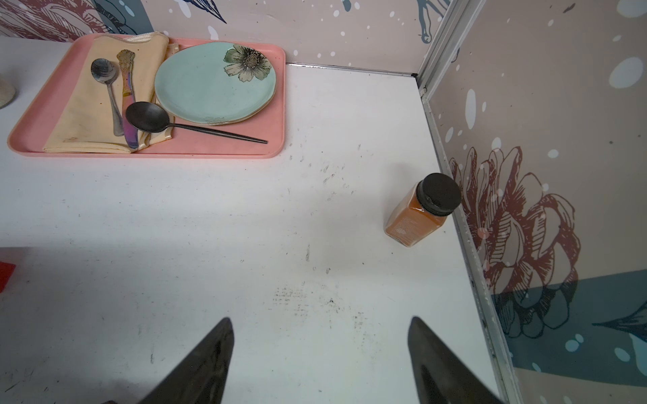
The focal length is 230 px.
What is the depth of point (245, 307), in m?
0.265
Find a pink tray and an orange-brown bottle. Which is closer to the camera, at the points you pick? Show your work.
Pink tray: at (189, 143), depth ≈ 35.4 cm
Orange-brown bottle: at (430, 202), depth ≈ 23.3 cm
Depths: 23.3 < 35.4
Closer: orange-brown bottle
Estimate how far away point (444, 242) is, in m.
0.326
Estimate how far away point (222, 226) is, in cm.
30.5
